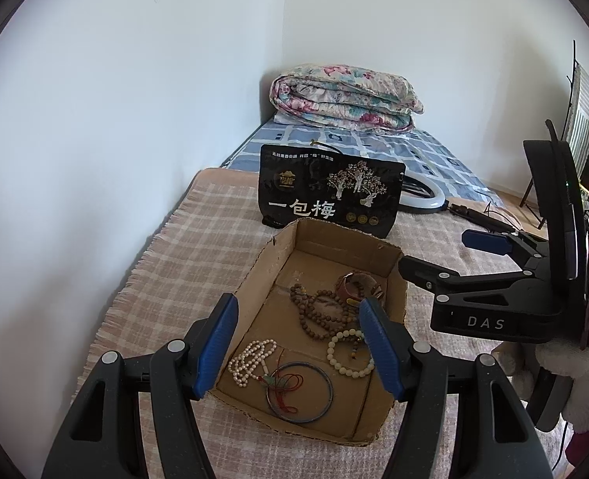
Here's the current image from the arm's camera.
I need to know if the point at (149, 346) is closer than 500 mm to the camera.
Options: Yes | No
Yes
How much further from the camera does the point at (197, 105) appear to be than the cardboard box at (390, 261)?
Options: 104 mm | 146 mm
146 mm
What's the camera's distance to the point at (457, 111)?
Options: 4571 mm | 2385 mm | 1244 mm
1244 mm
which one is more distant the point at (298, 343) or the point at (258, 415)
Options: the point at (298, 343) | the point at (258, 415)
the point at (298, 343)
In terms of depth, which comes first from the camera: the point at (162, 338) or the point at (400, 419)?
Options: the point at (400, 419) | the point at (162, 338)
the point at (400, 419)
